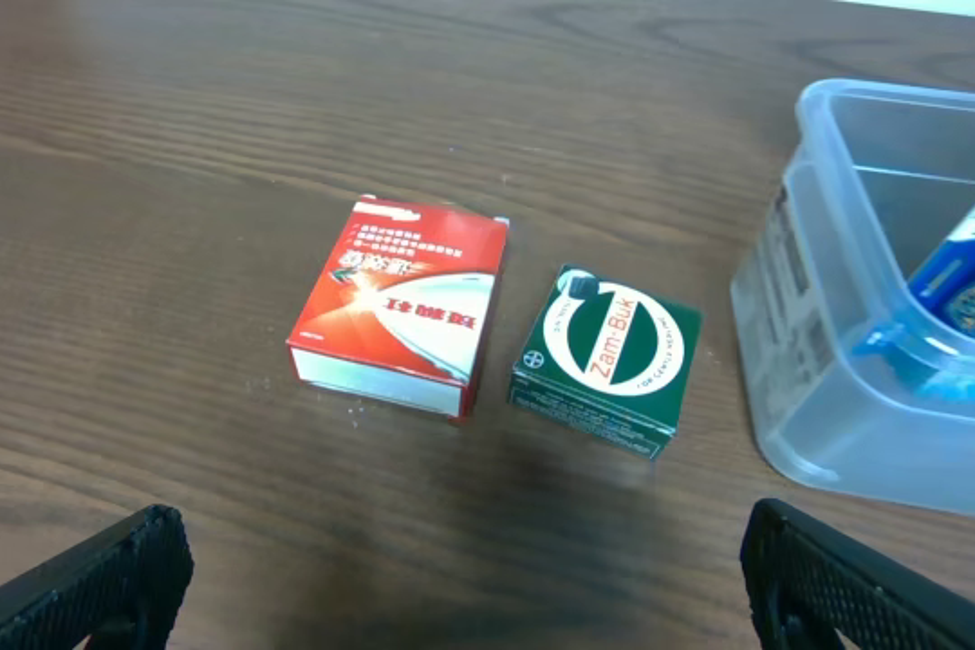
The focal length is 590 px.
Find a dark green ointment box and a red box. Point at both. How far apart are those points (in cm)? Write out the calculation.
Dark green ointment box: at (605, 354), depth ≈ 22.7 cm
Red box: at (389, 325), depth ≈ 22.7 cm
Gap in the image plane ≈ 8.4 cm
Depth gap = 22.7 - 22.7 = 0.0 cm
Total distance = sqrt(gap in the image plane^2 + depth gap^2) = sqrt(8.4^2 + 0.0^2) = 8.4 cm
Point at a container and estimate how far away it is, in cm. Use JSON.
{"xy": [887, 399], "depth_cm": 16.0}
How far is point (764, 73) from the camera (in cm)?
41.6
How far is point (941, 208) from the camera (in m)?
0.23
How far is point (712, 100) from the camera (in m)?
0.39
